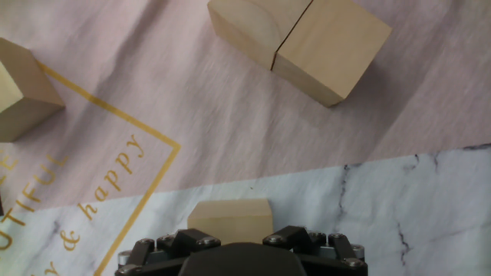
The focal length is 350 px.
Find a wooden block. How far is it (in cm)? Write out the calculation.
Pixel: (334, 41)
Edges: (297, 25), (363, 71)
Apparent span = sqrt((363 - 297)^2 + (71 - 25)^2) = 80 px
Real span: about 5.7 cm
Depth = focal length * real span / apparent span = 350 * 5.7 / 80 = 24.9 cm
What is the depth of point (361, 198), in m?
0.302
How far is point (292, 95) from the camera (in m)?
0.303
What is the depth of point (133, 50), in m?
0.302
